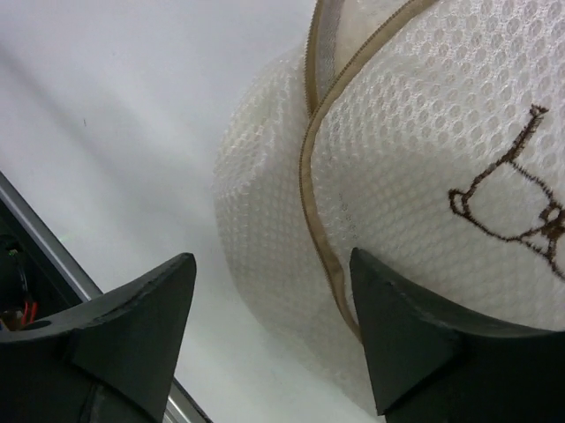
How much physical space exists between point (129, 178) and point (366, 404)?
7.44 inches

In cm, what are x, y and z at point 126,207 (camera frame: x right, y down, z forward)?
(-10.3, -0.4, 22.6)

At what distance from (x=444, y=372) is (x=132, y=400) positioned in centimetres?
7.6

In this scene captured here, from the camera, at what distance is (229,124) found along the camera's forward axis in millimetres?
177

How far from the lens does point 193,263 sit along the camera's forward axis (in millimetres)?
150

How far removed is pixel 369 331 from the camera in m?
0.122

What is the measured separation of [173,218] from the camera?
209mm

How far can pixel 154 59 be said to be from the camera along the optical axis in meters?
0.191

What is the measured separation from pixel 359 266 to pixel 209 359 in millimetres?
137

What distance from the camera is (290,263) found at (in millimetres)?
172

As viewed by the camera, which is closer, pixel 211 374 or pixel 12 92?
pixel 211 374

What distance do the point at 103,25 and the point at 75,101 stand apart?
5.4 cm

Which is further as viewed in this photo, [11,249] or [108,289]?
[11,249]

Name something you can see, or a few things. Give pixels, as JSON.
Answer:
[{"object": "tan band", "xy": [308, 203]}]

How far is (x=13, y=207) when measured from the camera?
28.7 cm

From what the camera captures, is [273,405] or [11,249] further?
[11,249]

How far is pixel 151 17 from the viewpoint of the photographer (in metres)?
0.186

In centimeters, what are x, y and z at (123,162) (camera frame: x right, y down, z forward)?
(-10.2, -3.3, 21.9)
